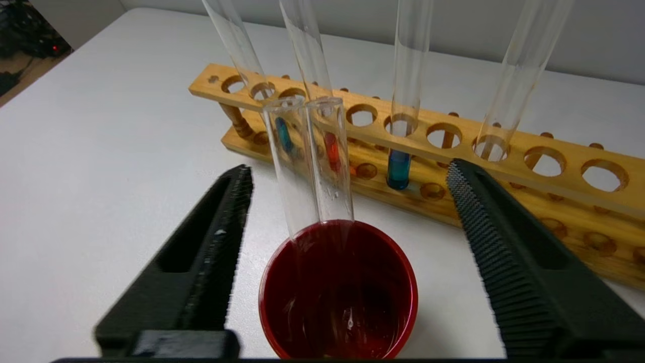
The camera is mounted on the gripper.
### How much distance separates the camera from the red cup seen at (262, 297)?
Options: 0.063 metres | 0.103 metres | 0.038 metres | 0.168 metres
0.168 metres

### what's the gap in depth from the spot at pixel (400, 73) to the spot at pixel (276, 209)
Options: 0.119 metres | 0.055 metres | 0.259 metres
0.119 metres

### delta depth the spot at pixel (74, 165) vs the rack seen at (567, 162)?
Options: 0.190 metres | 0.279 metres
0.190 metres

